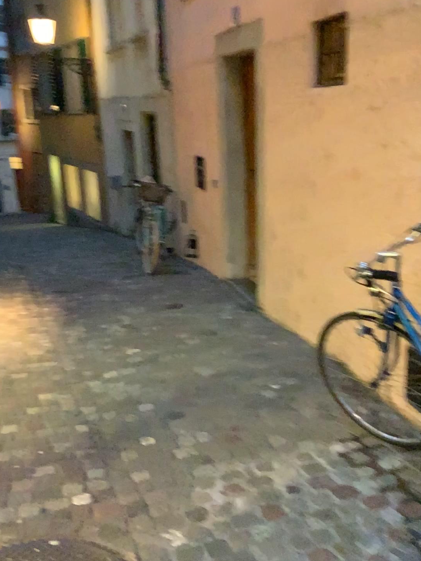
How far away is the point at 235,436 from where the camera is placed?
9.55 feet

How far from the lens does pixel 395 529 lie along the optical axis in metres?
2.13

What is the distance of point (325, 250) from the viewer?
12.8 feet

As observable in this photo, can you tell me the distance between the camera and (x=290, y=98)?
4334mm

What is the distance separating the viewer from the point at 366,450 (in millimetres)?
2687

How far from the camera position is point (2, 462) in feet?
9.02

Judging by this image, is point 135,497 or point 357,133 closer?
point 135,497

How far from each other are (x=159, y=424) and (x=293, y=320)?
5.90 feet

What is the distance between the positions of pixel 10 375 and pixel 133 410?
101 cm

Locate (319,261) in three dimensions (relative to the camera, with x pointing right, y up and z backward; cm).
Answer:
(72, 12, -401)

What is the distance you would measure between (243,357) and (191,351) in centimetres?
40

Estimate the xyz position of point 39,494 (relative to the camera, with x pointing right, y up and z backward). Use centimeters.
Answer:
(-68, -86, -248)

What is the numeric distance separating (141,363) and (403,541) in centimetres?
227

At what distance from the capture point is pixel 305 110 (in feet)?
13.4

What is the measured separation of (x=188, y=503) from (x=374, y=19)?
2455 mm

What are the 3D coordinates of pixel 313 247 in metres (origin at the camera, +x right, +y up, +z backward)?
(0.69, 0.22, -4.10)

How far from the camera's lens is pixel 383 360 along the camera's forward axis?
270cm

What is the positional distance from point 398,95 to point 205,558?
2.19m

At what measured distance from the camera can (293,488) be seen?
2435 mm
